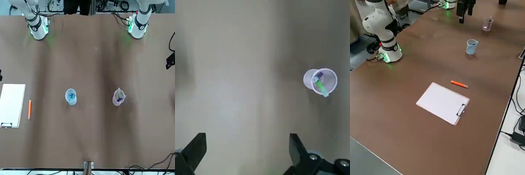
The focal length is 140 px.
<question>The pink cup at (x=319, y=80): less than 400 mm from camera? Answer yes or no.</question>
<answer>no</answer>
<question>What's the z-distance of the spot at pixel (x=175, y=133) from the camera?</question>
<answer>593 mm</answer>
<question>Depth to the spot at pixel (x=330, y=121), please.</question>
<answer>617 mm</answer>
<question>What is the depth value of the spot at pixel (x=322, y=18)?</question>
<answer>551 mm</answer>
